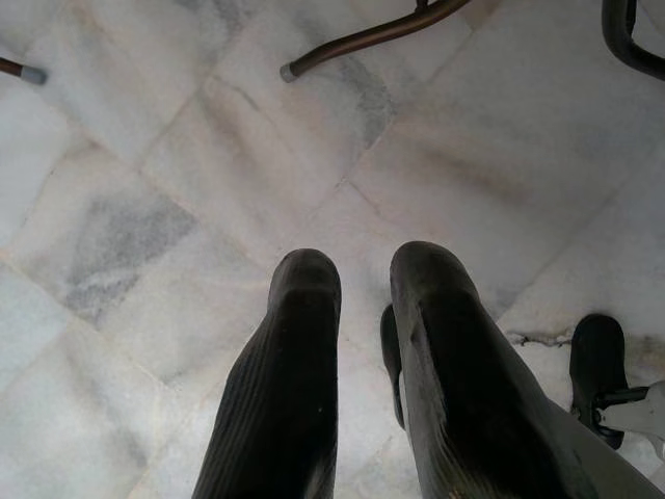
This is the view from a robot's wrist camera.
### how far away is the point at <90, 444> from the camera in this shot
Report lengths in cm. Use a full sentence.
The camera is separated from the point at <90, 444> by 69.2 cm.

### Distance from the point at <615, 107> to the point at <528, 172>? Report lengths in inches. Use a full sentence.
The segment joining the point at <528, 172> and the point at <615, 107> has a length of 6.6 in.

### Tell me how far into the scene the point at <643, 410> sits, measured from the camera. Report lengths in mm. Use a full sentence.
The camera is separated from the point at <643, 410> by 520 mm.

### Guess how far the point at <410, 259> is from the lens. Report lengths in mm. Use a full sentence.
From the lens, the point at <410, 259> is about 90 mm away.

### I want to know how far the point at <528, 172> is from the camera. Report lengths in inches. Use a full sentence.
The point at <528, 172> appears at a camera distance of 25.9 in.

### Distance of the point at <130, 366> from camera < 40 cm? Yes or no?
no

